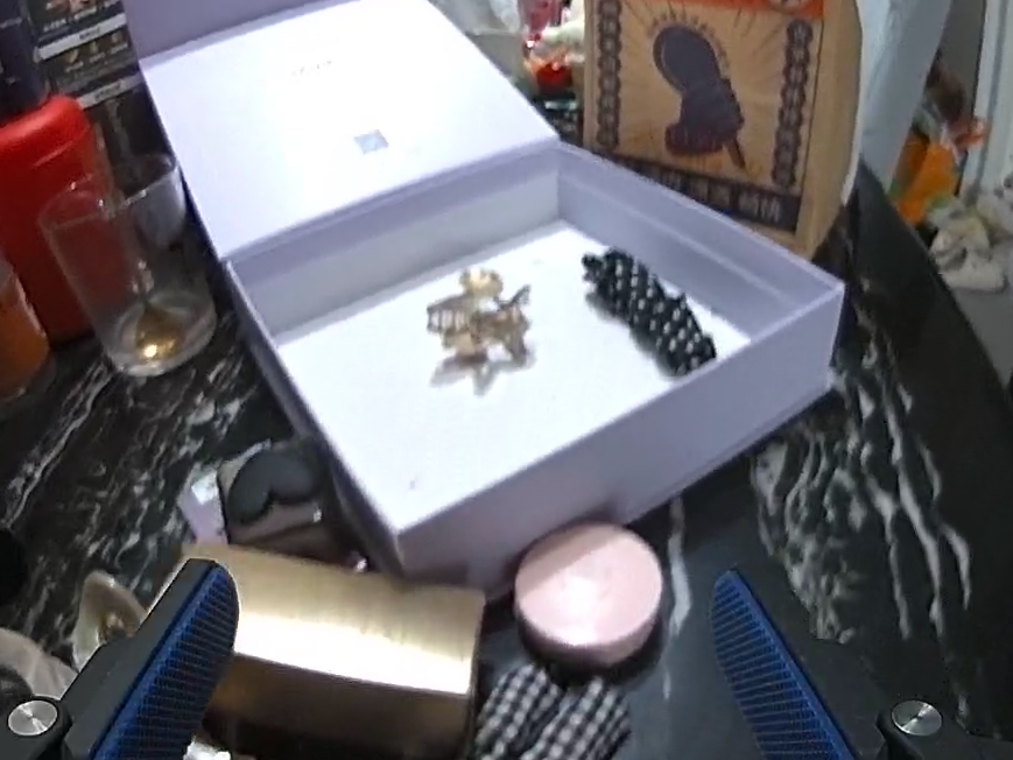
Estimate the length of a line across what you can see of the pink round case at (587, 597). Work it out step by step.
Real size: about 5.0 cm
Edge pixels: (513, 597), (662, 597)
Size in pixels = 662 - 513 = 149 px
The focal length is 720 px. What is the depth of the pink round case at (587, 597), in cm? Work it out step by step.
Distance from the camera = focal length * real size / size in pixels = 720 * 5.0 / 149 = 24.2 cm
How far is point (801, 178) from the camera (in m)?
0.36
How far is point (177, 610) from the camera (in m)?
0.10
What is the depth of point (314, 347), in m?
0.39
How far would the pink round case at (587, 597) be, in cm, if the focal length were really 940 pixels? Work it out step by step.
Distance from the camera = focal length * real size / size in pixels = 940 * 5.0 / 149 = 31.5 cm
